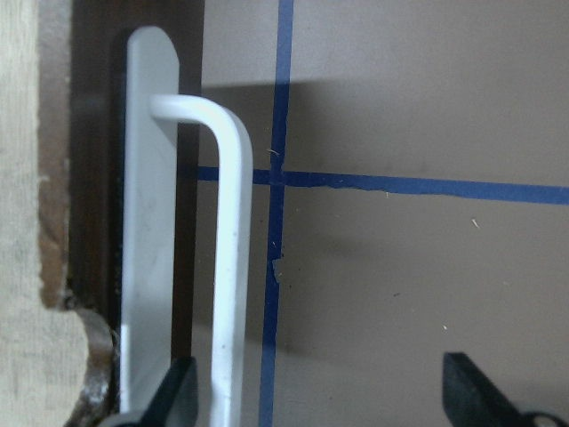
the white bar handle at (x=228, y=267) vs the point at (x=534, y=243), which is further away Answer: The point at (x=534, y=243).
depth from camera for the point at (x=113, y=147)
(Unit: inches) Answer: Roughly 4.7 inches.
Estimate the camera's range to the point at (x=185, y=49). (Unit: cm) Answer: Roughly 15.7 centimeters.
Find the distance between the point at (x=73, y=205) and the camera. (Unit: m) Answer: Roughly 0.106 meters.
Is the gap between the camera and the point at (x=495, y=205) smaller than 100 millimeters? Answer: No.
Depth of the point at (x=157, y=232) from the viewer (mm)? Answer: Roughly 138 millimeters.
